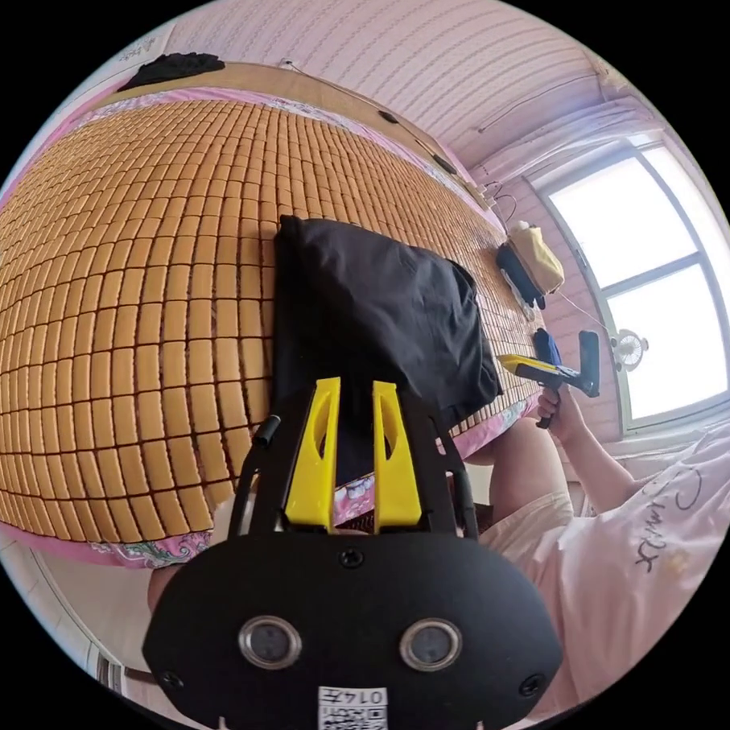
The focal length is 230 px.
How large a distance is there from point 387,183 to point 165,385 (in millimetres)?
516

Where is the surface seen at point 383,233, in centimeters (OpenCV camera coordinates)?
(2.9, -20.2, 31.9)

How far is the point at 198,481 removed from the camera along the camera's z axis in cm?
11.9

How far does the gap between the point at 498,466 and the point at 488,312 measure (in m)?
0.343

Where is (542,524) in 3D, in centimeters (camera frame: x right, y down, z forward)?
(27.9, 23.9, 23.0)

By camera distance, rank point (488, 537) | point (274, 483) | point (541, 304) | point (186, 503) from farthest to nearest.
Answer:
point (541, 304), point (488, 537), point (186, 503), point (274, 483)

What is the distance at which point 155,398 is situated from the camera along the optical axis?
0.118 m

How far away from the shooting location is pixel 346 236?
0.207m

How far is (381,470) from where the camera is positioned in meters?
0.072

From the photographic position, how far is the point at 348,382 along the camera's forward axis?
0.668 feet

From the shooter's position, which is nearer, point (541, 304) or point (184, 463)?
point (184, 463)

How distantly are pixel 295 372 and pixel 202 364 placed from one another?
75 millimetres

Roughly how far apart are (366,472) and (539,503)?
33.8 centimetres

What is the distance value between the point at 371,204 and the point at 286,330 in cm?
28.9

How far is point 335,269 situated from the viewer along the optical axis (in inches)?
7.36

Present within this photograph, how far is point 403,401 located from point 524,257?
0.798 meters

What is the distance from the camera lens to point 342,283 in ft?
0.610

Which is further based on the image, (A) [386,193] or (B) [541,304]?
(B) [541,304]

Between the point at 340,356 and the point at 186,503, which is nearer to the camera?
the point at 186,503

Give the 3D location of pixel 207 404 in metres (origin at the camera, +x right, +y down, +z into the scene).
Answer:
(-0.114, 0.027, 0.139)

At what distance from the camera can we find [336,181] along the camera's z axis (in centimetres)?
29.6

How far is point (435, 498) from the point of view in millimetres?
62

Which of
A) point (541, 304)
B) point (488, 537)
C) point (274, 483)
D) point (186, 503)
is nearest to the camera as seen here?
point (274, 483)
